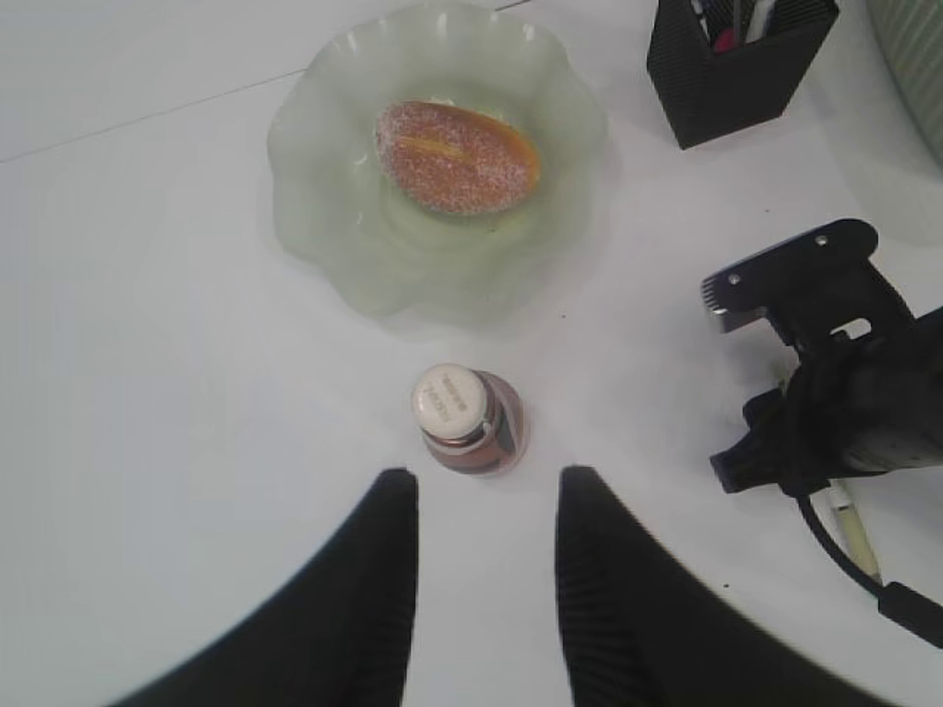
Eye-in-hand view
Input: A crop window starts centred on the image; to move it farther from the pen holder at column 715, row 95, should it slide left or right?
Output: left
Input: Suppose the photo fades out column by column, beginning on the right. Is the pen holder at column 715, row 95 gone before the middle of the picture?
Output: yes
